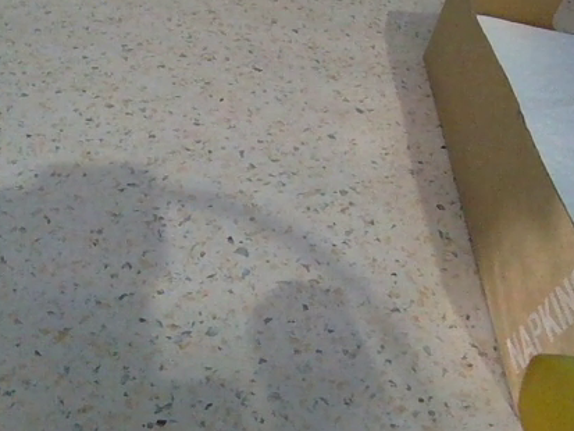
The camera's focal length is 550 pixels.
> Distance from camera to the spot at (437, 85) minus distance to the spot at (134, 163): what is it? In millimeters, please. Return JSON.
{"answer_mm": 56}
> How far does the spot at (270, 22) lie from the point of view of this shot? In millimeters, please. Return JSON.
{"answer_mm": 315}
> How much distance separates the camera from the brown napkin box at pixel (512, 248)? In millimeters, please. Return JSON.
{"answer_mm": 198}
> Checking: how far is the spot at (332, 7) from my camera right now? In millimeters, please. Return JSON.
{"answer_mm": 338}
> What distance is the spot at (521, 50) from the camera at? In millimeters, please. Return JSON.
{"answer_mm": 279}
> I need to know: is the spot at (296, 275) over 400 mm from the camera? Return JSON.
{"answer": false}
> Depth reading at the spot at (50, 232)? In millimeters, please. Return JSON.
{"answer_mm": 200}
> Can you measure the spot at (296, 275) to the brown napkin box at pixel (512, 248)? In millimeters, please. Return JSON.
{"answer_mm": 77}
